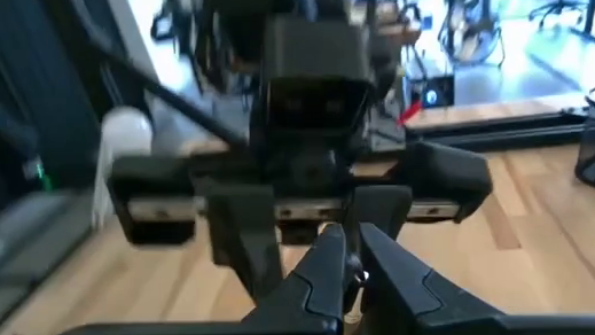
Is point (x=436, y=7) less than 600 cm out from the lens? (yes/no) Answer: yes
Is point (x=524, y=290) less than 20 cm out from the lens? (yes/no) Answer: no
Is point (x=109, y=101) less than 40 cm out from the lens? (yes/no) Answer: no
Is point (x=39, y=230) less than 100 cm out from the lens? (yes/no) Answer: yes
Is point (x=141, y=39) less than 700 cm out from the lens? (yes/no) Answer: yes
